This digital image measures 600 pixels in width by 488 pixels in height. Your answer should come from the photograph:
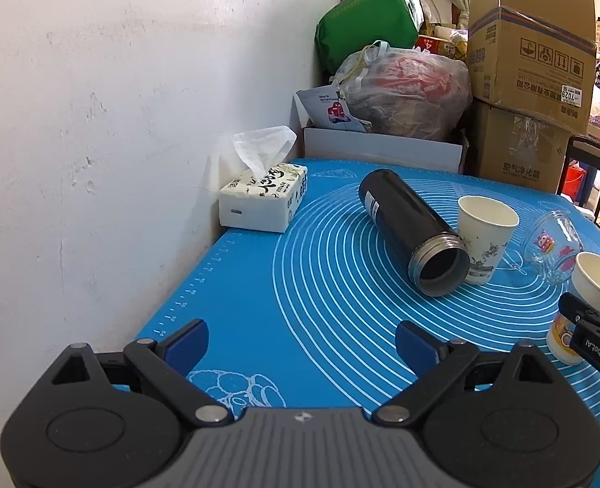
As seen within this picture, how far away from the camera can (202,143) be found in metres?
0.346

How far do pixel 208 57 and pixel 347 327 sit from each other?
1.108 feet

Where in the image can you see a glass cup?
[554, 244]

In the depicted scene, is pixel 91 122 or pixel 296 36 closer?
pixel 91 122

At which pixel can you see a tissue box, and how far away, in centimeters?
(260, 198), 37.2 centimeters

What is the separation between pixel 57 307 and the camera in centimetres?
17.3

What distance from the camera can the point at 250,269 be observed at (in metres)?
0.329

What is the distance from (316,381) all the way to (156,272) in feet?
0.636

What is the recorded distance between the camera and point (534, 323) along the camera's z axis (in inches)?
9.42

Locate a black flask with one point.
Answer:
(414, 227)

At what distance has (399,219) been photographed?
312 millimetres

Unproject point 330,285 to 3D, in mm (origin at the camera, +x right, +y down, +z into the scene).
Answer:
(31, 41, 305)

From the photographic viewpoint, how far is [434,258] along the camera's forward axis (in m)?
0.276

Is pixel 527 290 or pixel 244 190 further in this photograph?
pixel 244 190

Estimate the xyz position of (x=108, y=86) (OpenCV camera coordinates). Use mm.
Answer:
(-155, -127, 191)

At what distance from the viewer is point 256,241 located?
377 millimetres

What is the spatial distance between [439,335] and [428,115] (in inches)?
22.57

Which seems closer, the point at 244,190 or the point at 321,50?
the point at 244,190

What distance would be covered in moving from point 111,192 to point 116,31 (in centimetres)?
14.1

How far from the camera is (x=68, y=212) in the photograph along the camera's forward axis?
18.0 cm
